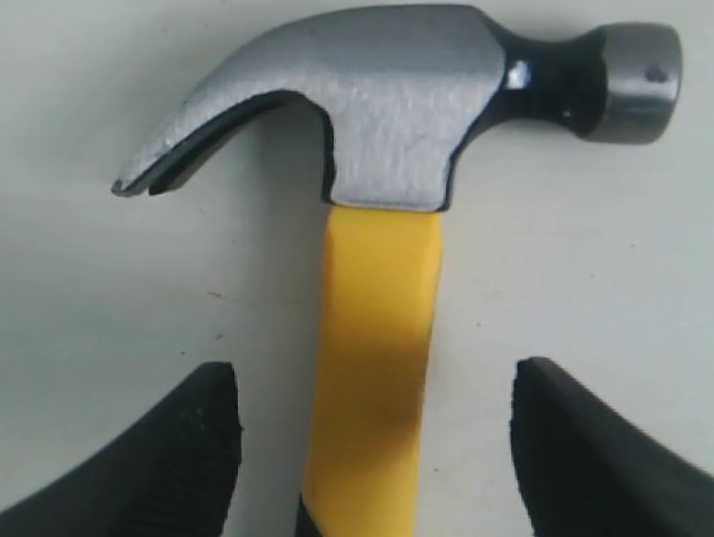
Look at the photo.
Out of the yellow handle at (372, 372) and the surface at (621, 386), closest to the camera is the yellow handle at (372, 372).
In this image, the depth of the surface at (460, 228) is roughly fourteen centimetres.
The actual distance between the surface at (131, 235) and the yellow handle at (372, 372) is close to seven centimetres.
The direct distance between the surface at (621, 386) and the surface at (460, 228) works out to five centimetres.
Seen from the camera, the surface at (579, 46) lies at a depth of eleven centimetres.
Of the surface at (131, 235) and the surface at (374, 439), nearest the camera position is the surface at (374, 439).
The camera sees the surface at (545, 309) at a depth of fourteen centimetres.
The depth of the surface at (1, 28) is fifteen centimetres.
